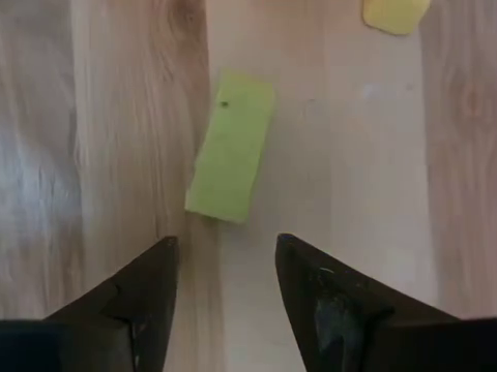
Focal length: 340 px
If you covered the half of the photo that doesn't show the yellow block seen at 395,16, which half would stay visible, left or right? Answer: right
If you number the objects in this photo along a horizontal line so that the yellow block seen at 395,16 gets a larger number than the small yellow-green block seen at 220,192, do you start counting from the right or left? Answer: left
